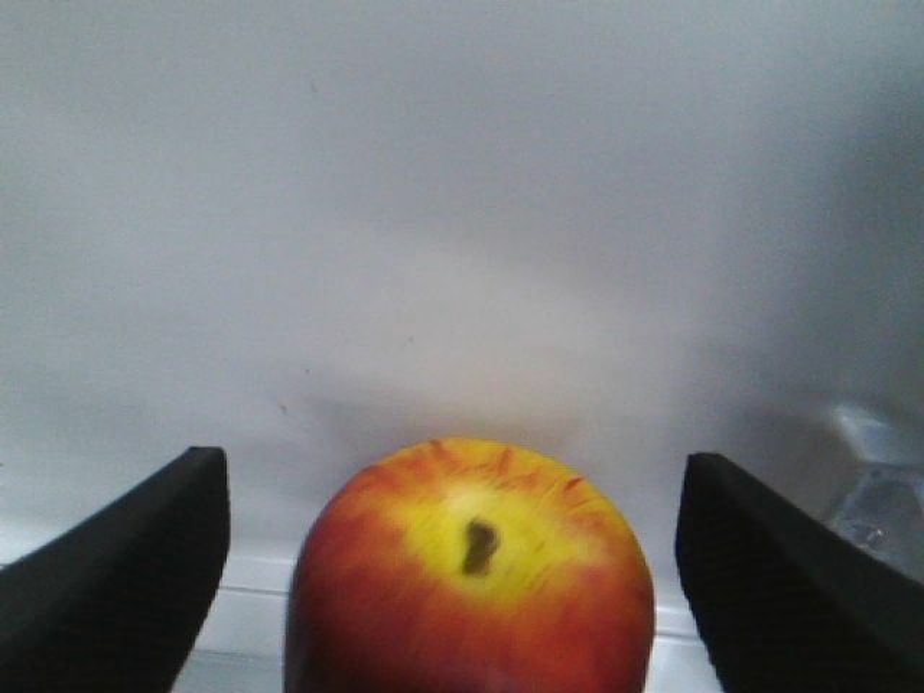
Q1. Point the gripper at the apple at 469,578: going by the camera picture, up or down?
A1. down

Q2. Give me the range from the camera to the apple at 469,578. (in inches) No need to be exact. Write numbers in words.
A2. five inches

